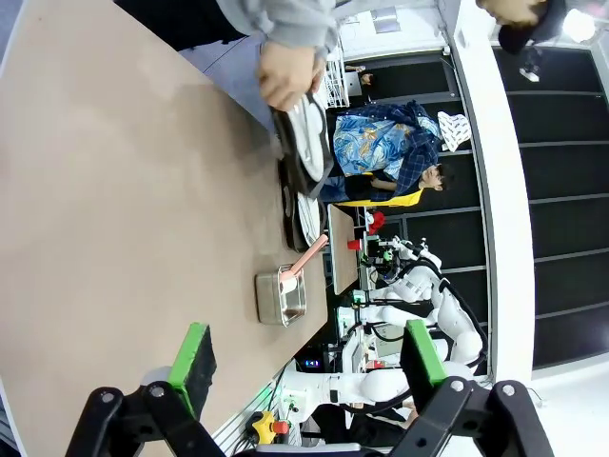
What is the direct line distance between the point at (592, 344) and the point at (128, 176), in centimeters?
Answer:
566.6 centimeters
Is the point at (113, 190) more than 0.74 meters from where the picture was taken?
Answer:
nope
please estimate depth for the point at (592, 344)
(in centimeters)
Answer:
354.8 centimeters
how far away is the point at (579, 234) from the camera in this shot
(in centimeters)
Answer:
370.2 centimeters
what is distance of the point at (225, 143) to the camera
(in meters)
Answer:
0.620 meters
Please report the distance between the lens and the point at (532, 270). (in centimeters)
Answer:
390.4 centimeters
